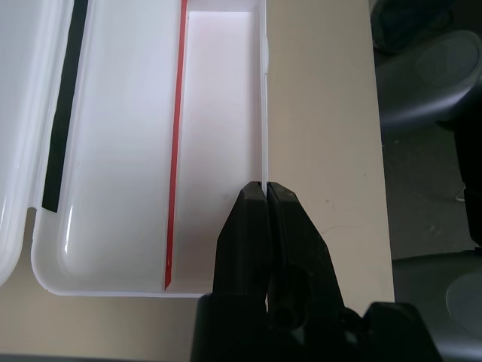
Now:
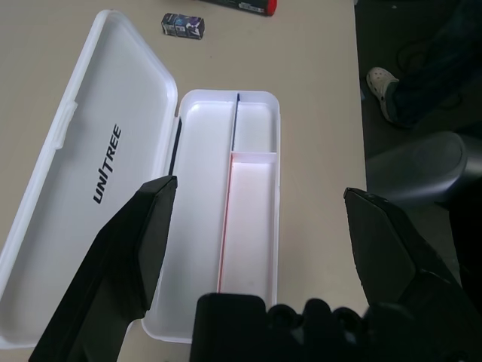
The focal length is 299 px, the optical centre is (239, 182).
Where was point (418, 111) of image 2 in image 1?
[407, 33]
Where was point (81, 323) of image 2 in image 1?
on the gripper
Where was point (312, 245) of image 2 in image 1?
[305, 172]
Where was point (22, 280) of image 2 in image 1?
out of view
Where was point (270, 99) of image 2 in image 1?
out of view
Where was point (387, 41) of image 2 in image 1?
out of view
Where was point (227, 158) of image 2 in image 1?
[180, 59]
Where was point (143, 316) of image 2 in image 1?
on the gripper
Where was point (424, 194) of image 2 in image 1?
[427, 112]
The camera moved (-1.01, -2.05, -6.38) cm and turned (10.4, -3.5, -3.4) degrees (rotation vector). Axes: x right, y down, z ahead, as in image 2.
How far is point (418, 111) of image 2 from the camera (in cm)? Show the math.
Match in image 1: (407, 33)
Lens distortion: small
Without the rotation = (407, 33) rotated by (-10.4, 3.5, 3.4) degrees = (426, 102)
Shift in y = 102 - 111 = -9 px, too small to triangulate
Depth by eye: about 108.3 cm
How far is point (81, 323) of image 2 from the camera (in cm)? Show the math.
Match in image 1: it moves with the camera, so can't triangulate
Depth by eye: about 6.3 cm
